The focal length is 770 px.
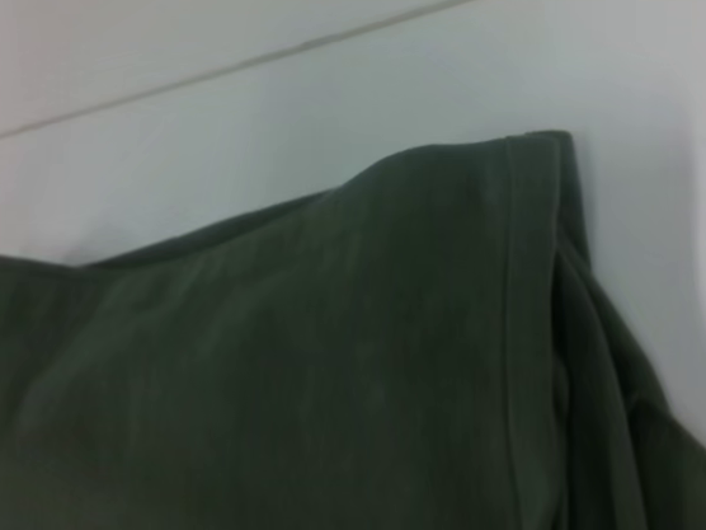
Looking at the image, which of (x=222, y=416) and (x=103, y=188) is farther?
(x=103, y=188)

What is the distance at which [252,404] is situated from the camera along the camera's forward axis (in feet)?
0.87

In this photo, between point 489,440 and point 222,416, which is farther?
point 222,416

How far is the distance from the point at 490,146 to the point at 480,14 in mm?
62

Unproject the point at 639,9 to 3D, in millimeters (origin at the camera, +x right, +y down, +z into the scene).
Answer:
(97, -86, 263)

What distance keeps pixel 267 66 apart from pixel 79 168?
110mm

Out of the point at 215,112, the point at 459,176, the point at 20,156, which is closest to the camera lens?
the point at 459,176

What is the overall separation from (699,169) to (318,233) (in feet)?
0.43

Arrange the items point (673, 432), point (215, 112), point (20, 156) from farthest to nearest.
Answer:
point (20, 156), point (215, 112), point (673, 432)

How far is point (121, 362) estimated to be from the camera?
0.991ft

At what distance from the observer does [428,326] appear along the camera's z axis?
0.811 ft

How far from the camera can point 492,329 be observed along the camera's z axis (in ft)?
0.78

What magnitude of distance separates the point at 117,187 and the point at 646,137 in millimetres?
232

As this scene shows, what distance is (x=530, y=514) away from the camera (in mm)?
212

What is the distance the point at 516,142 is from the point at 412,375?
8.6 centimetres

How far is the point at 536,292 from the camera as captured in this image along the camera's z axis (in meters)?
0.24

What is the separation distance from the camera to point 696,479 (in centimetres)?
20.3

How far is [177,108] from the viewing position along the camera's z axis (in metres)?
0.36

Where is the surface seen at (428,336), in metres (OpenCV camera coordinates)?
(0.024, 0.023, 0.246)

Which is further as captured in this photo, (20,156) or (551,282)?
(20,156)

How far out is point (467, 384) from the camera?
0.765 ft

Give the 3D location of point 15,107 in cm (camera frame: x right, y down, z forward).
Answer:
(-18.4, -8.6, 42.4)

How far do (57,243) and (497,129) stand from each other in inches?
8.42
